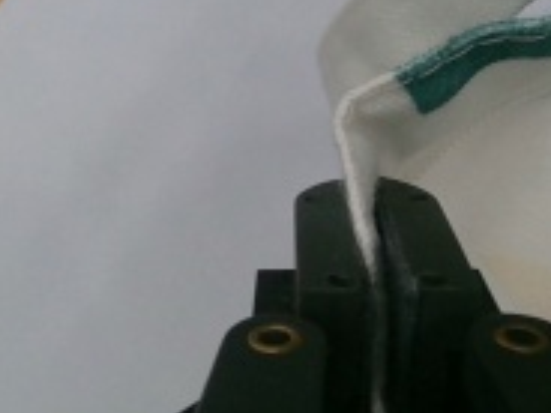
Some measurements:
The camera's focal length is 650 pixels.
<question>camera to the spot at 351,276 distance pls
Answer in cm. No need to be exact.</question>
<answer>8</answer>
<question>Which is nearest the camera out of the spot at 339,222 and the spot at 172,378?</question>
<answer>spot at 339,222</answer>
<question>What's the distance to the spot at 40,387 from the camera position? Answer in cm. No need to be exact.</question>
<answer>22</answer>
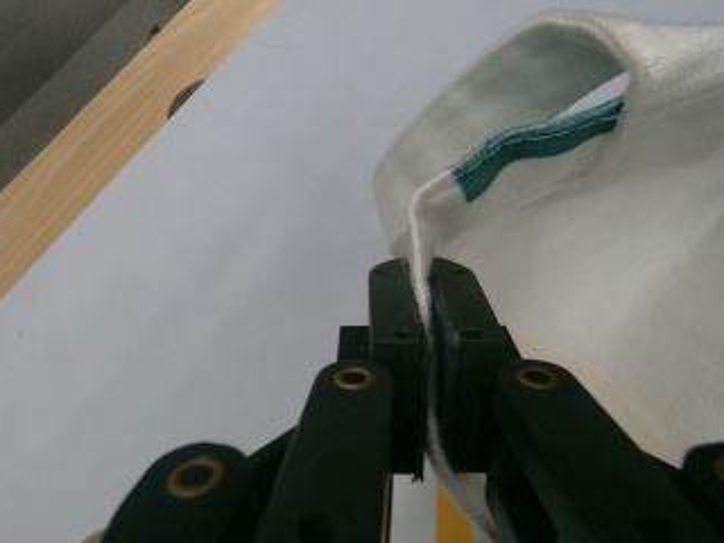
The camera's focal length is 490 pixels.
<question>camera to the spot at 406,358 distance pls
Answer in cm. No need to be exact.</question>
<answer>8</answer>
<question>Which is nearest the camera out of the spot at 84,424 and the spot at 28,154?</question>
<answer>spot at 84,424</answer>
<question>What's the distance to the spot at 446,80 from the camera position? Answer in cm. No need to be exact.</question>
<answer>26</answer>
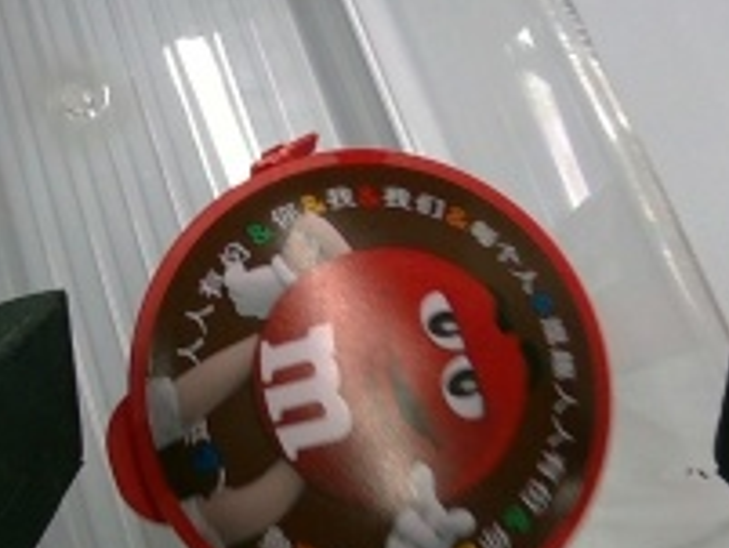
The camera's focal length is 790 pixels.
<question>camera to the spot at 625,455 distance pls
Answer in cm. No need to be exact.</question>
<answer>19</answer>
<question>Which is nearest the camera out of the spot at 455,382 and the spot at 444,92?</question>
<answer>spot at 455,382</answer>
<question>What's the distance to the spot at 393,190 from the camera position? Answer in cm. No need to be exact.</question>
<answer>11</answer>
